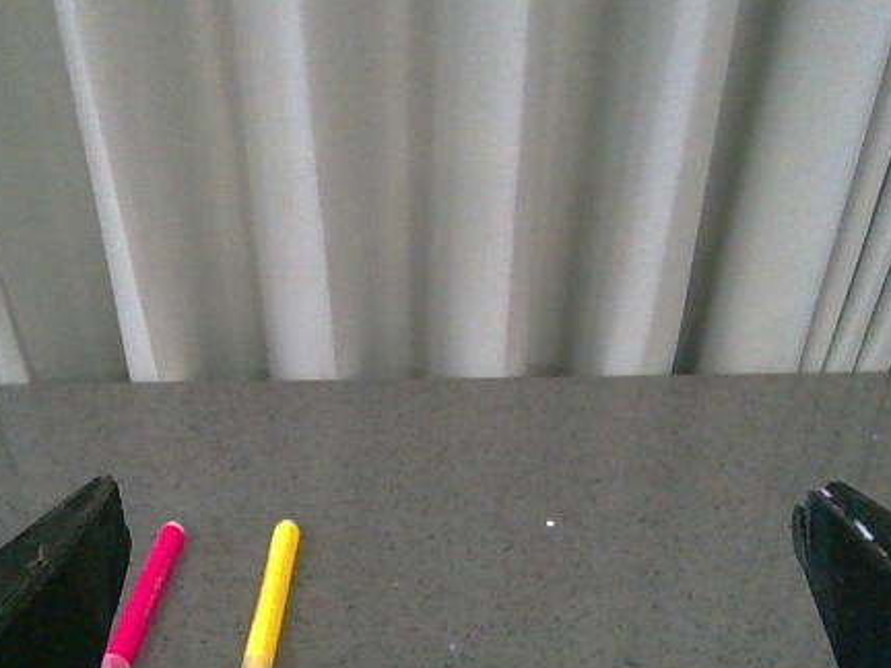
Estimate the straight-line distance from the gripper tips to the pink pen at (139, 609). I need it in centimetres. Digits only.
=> 39.4
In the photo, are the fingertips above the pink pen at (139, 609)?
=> yes
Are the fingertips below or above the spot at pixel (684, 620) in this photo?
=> above
